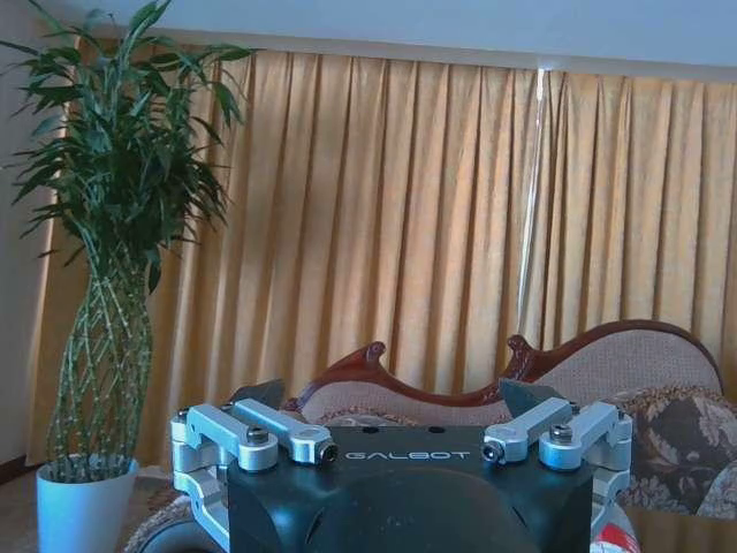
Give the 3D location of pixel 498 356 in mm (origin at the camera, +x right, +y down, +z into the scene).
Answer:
(652, 376, 2307)

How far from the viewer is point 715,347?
2.296 m

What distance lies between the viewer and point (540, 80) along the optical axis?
7.838 ft

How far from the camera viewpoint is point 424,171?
2.382 metres

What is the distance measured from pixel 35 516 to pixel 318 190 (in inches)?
77.26

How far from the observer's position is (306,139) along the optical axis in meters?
2.414

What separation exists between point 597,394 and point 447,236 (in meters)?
1.041

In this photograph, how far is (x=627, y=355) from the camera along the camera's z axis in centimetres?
174.0

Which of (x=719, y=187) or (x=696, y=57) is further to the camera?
(x=719, y=187)

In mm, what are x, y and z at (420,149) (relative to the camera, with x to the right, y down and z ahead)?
(269, -703, 2390)

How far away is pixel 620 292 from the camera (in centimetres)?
235.4

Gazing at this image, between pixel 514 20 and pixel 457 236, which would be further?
pixel 457 236

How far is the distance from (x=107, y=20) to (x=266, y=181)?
39.08 inches

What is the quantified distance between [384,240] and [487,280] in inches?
22.51

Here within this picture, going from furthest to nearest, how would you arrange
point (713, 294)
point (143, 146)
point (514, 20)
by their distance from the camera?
point (713, 294), point (514, 20), point (143, 146)

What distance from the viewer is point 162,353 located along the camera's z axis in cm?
236.7

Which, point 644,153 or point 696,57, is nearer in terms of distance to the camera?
point 696,57

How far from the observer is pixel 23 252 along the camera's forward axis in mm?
2257

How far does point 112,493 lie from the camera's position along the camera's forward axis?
5.378 feet

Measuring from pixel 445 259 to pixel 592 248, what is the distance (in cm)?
78.1

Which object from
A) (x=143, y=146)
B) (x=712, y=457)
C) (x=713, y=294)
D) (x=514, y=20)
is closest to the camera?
(x=712, y=457)

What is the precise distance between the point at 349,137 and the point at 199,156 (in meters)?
0.801

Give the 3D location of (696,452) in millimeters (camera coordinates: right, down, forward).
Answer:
(1051, 546, 1449)
